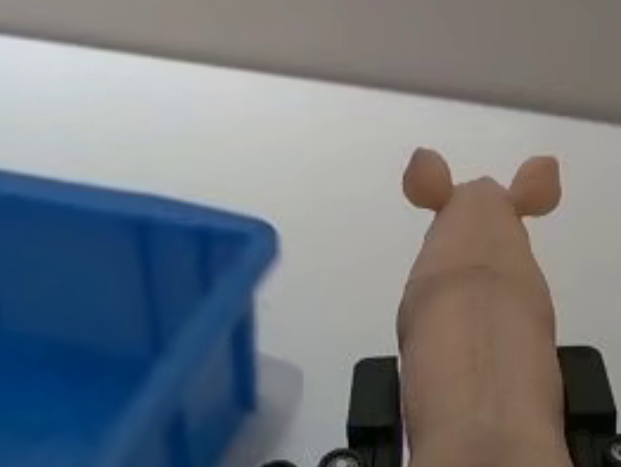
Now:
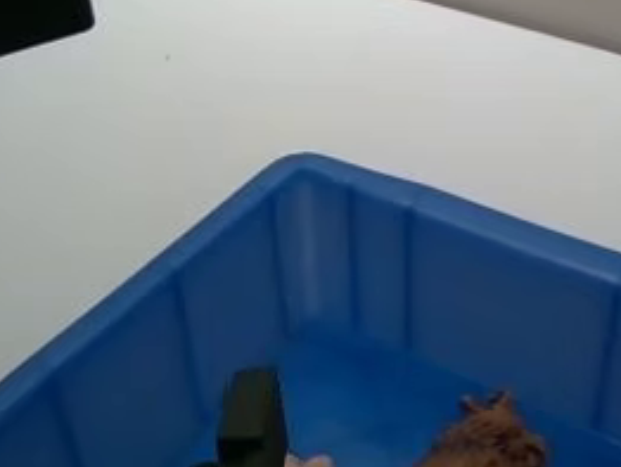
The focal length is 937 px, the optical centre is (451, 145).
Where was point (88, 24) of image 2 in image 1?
out of view
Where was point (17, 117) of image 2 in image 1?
out of view
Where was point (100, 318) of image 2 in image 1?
out of view
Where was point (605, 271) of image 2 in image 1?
[130, 208]
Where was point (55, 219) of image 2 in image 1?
out of view
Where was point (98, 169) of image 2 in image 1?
out of view
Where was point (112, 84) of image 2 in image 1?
out of view
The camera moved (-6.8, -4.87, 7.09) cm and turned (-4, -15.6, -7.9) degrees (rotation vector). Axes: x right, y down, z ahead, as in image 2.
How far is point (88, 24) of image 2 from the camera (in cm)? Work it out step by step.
In image 1: out of view, so can't triangulate
Depth by eye ~ 16.2 cm
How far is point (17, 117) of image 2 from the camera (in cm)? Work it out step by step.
In image 1: out of view, so can't triangulate
Depth by eye ~ 46.6 cm
